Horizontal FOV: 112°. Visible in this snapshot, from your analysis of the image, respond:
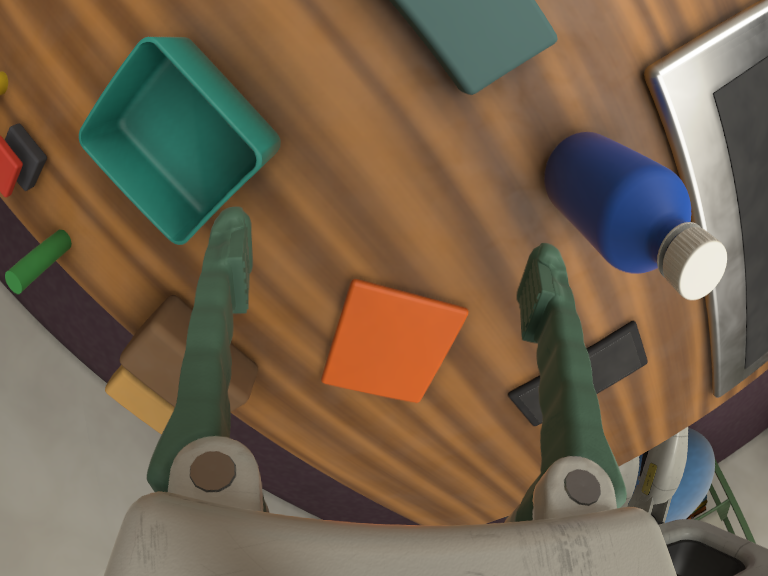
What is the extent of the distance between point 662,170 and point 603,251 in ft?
0.184

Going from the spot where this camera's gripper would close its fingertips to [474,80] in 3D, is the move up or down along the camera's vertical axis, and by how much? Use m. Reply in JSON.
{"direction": "up", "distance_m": 0.103}

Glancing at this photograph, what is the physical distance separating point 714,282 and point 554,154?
0.458 feet

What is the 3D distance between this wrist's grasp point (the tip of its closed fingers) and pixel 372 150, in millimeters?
108

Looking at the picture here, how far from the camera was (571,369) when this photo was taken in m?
0.107

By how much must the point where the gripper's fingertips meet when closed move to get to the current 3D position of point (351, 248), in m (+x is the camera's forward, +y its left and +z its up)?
(0.116, 0.027, 0.014)

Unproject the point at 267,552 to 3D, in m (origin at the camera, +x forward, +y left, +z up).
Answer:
(0.046, 0.017, -0.038)

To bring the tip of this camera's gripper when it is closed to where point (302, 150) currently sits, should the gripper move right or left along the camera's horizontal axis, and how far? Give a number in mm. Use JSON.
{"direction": "left", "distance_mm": 58}

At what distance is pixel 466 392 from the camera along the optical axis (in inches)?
14.91

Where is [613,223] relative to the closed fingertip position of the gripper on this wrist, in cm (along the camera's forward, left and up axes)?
(0.0, -11.5, 1.8)

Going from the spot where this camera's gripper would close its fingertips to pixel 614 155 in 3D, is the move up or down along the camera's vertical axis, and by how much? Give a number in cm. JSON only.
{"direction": "up", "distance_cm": 6.0}

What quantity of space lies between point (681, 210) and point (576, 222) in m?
0.069

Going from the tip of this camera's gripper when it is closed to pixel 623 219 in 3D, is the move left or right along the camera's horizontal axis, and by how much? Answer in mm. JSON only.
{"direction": "right", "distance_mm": 118}

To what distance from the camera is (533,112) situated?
234 mm

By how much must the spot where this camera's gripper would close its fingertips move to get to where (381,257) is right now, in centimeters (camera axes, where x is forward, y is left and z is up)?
(12.0, 0.5, 0.7)

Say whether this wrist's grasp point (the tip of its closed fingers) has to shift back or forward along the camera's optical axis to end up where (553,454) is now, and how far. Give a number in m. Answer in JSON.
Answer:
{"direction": "back", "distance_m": 0.084}

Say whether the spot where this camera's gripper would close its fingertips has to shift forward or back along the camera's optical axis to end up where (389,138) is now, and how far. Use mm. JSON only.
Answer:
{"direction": "forward", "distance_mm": 71}

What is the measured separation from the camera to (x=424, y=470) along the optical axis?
461mm

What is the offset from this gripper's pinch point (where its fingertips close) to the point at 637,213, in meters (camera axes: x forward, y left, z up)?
(-0.010, -0.123, 0.022)

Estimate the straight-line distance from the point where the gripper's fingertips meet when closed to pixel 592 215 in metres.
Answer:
0.113
